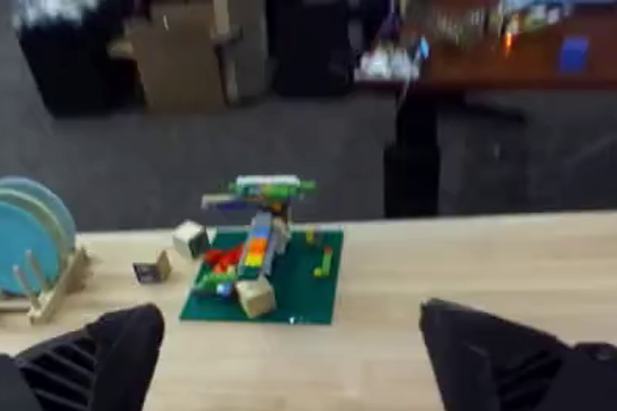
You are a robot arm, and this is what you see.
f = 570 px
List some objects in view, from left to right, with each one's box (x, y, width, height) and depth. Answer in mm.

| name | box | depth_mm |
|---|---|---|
| black bin | [16, 2, 121, 115] | 3388 |
| cardboard box | [112, 0, 155, 111] | 3227 |
| small wooden cube | [133, 250, 39, 34] | 645 |
| small wooden cube | [173, 220, 36, 39] | 669 |
| small wooden cube | [236, 277, 40, 42] | 568 |
| light blue object | [559, 38, 30, 35] | 1251 |

